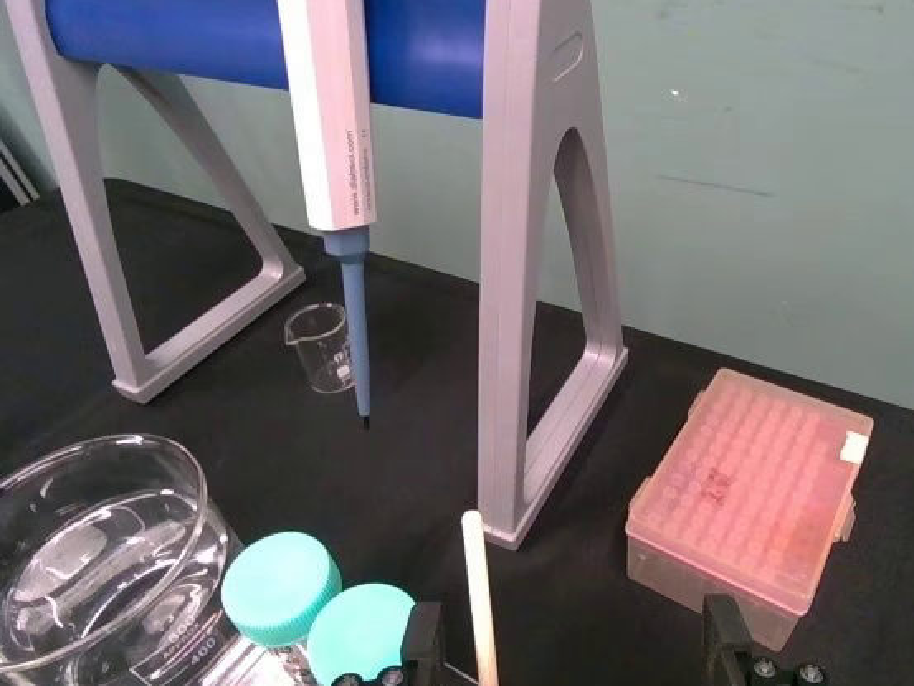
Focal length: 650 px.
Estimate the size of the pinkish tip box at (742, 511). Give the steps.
Physical size ≈ 12.3 cm
Edge pixels: (694, 608), (801, 395)
Size in pixels = sqrt((801 - 694)^2 + (608 - 395)^2) = 238 px
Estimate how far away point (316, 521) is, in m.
0.367
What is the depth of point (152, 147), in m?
1.135
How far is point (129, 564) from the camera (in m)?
0.262
